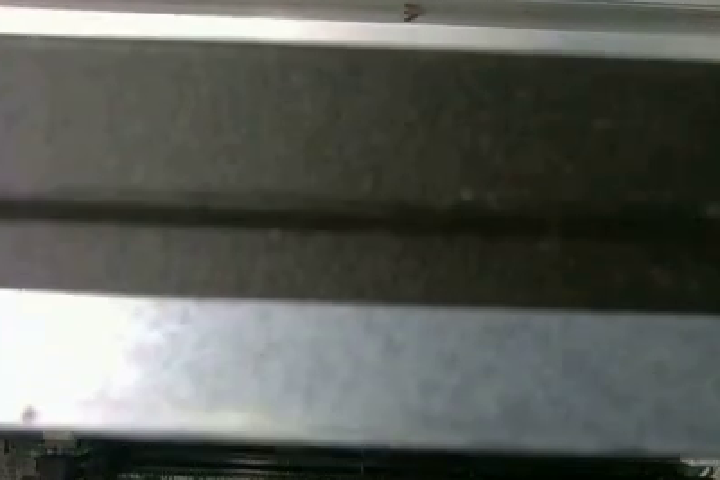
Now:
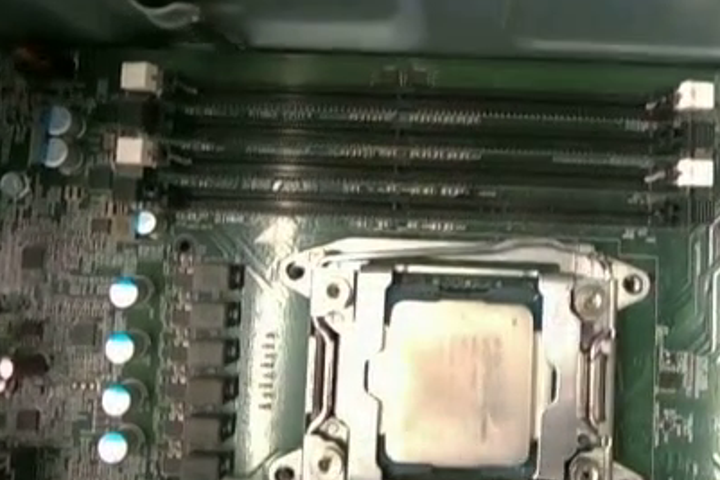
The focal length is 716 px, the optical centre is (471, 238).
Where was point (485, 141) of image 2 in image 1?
hidden
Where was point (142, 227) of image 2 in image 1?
out of view
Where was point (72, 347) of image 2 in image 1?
out of view
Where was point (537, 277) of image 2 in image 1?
out of view
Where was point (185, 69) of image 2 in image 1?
hidden
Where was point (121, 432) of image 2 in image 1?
out of view
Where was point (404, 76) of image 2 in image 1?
hidden
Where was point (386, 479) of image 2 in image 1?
out of view
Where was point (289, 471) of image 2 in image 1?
out of view
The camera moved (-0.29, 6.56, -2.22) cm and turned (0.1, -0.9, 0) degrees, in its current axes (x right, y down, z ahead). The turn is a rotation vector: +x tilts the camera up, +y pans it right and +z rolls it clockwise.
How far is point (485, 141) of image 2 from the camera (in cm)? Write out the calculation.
Same point in image 1: hidden, so can't triangulate
Depth ~ 20.0 cm
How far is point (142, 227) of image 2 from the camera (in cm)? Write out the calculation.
Same point in image 1: out of view, so can't triangulate
Depth ~ 19.2 cm
